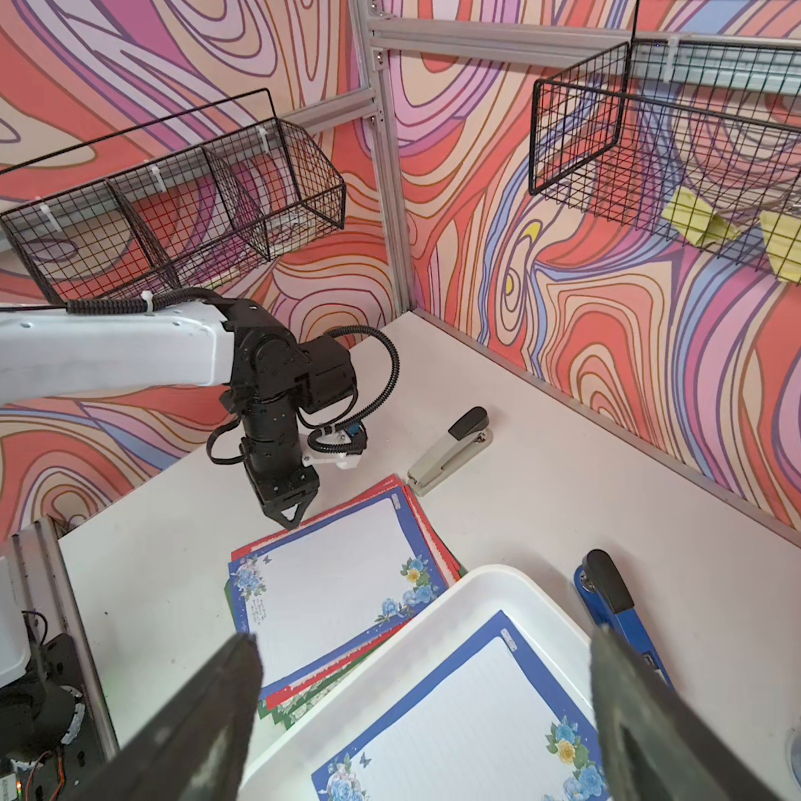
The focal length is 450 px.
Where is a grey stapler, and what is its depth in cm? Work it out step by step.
Pixel: (465, 440)
Endpoints: (408, 483), (488, 420)
Span in pixels = √((488 − 408)² + (483 − 420)²) = 102 px
Real span ≈ 14.9 cm
Depth = focal length × real span ÷ span in pixels = 450 × 14.9 ÷ 102 = 65.7 cm
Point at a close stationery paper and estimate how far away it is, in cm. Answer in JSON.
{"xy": [327, 585], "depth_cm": 57.5}
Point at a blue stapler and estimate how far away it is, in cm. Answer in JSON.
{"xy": [599, 582], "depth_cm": 49.5}
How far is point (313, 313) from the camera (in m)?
0.87
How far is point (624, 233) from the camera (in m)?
0.58
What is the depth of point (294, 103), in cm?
67.5
